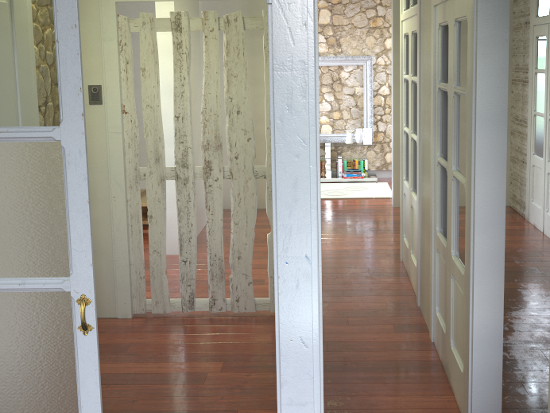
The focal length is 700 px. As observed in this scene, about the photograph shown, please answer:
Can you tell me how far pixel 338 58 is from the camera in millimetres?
10007

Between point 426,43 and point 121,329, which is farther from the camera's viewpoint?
point 121,329

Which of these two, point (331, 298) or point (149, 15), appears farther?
point (331, 298)

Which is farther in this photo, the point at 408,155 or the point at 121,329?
the point at 408,155

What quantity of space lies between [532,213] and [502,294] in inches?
177

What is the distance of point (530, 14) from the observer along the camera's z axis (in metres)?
7.15

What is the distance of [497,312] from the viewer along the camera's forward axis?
126 inches

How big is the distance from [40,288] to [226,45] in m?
2.95

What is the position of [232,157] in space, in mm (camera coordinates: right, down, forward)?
(-291, -339, 4834)

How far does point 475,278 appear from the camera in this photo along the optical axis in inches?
125

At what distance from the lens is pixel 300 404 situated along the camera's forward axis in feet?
6.76

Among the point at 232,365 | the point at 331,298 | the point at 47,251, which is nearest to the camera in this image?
the point at 47,251

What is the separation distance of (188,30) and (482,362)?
2.82 m

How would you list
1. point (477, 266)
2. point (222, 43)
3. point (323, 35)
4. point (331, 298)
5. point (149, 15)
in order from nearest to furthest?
point (477, 266) < point (149, 15) < point (331, 298) < point (222, 43) < point (323, 35)

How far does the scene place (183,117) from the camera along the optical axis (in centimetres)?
480

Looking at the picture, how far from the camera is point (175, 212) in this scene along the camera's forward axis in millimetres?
6557

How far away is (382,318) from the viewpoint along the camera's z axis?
16.1ft

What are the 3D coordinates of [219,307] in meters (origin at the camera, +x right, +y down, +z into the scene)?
(-0.39, 0.71, 5.07)

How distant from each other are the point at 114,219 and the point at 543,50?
4.52m

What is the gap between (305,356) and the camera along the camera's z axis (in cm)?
203

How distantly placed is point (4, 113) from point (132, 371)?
2.57 meters

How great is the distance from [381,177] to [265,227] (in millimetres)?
3341

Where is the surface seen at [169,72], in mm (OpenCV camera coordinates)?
(-944, -1205, 6289)
